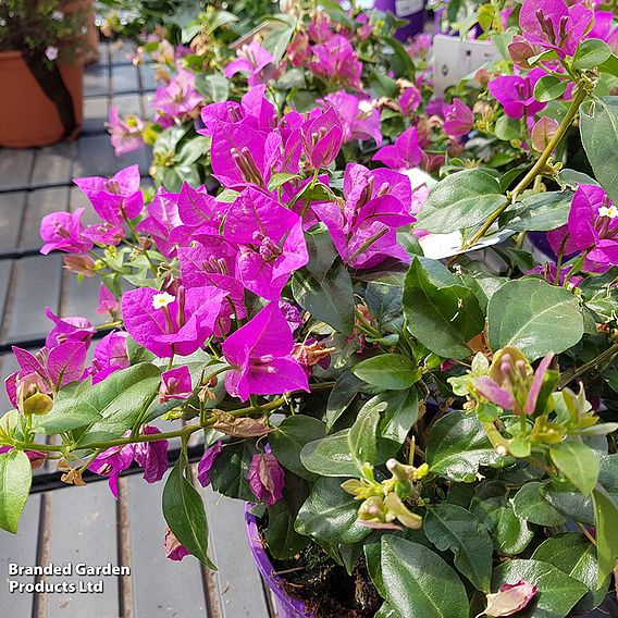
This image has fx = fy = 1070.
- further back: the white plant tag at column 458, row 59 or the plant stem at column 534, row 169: The white plant tag
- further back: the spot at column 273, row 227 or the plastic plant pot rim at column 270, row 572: The plastic plant pot rim at column 270, row 572
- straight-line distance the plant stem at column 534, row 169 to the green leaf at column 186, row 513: 11.2 inches
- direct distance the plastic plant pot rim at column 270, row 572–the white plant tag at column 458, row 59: 20.8 inches
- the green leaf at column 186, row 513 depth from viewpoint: 23.5 inches
